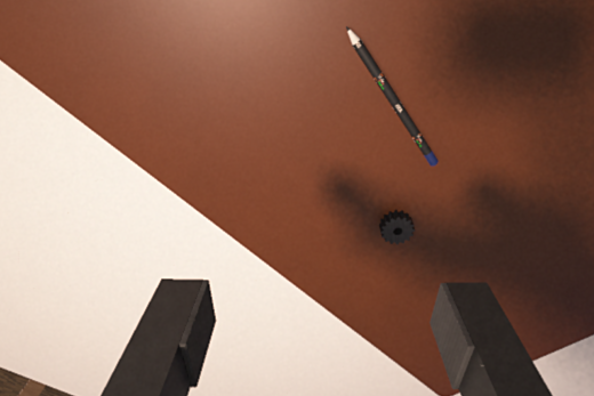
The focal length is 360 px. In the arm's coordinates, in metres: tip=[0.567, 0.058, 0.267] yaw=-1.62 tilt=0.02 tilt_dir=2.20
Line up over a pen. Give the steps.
Pen: pixel (392, 97)
Spot straight below the gripper: (323, 124)
Offset right in the image ≈ 0.048 m
Offset up in the image ≈ 0.023 m
Image right, in the arm's axes = (cos(yaw), sin(yaw)) = (cos(-1.62), sin(-1.62)) = (-0.049, -0.999)
Image up, in the arm's axes = (-sin(yaw), cos(yaw)) = (0.999, -0.049)
Move = offset right × image right + offset up × image up = 0.048 × (-0.049, -0.999) + 0.023 × (0.999, -0.049) = (0.021, -0.049) m
Target = tip + move = (0.567, 0.058) + (0.021, -0.049) = (0.588, 0.009) m
Length of the move = √(0.021² + (-0.049)²) = 0.053 m
Lined up already (within 0.02 m)? 0.053 ≥ 0.02, so no
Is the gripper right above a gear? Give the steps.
Gear: pixel (396, 227)
Spot straight below the gripper: (323, 124)
Offset right in the image ≈ 0.066 m
Offset up in the image ≈ -0.085 m
Image right, in the arm's axes = (cos(yaw), sin(yaw)) = (cos(-1.62), sin(-1.62)) = (-0.049, -0.999)
Image up, in the arm's axes = (-sin(yaw), cos(yaw)) = (0.999, -0.049)
Move = offset right × image right + offset up × image up = 0.066 × (-0.049, -0.999) + (-0.085) × (0.999, -0.049) = (-0.088, -0.062) m
Target = tip + move = (0.567, 0.058) + (-0.088, -0.062) = (0.479, -0.004) m
Length of the move = √((-0.088)² + (-0.062)²) = 0.108 m
Lined up (within 0.02 m)? 0.108 ≥ 0.02, so no
